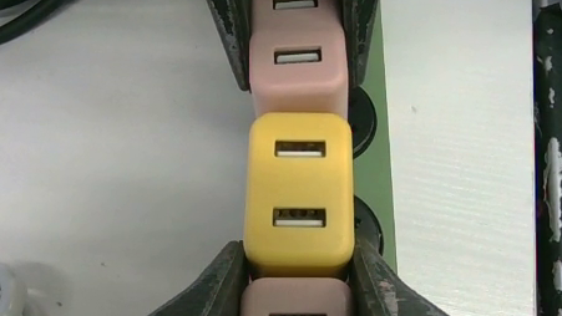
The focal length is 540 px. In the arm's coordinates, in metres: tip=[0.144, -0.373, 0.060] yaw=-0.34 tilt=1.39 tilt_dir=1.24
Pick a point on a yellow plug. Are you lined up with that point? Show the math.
Yellow plug: pixel (300, 152)
Going straight down, the gripper lands at: (300, 251)
Error right in the image ≈ 0.001 m
Error up in the image ≈ 0.016 m
Image right, in the arm's axes = (cos(yaw), sin(yaw)) = (cos(-0.34), sin(-0.34)) = (0.943, -0.333)
Image up, in the arm's axes = (-sin(yaw), cos(yaw)) = (0.333, 0.943)
Move = error right × image right + error up × image up = 0.001 × (0.943, -0.333) + 0.016 × (0.333, 0.943) = (0.006, 0.015) m
Goal = tip + move = (0.144, -0.373) + (0.006, 0.015) = (0.150, -0.358) m
Length of the move = √(0.006² + 0.015²) = 0.016 m
Lined up (within 0.02 m)? 0.016 < 0.02, so yes
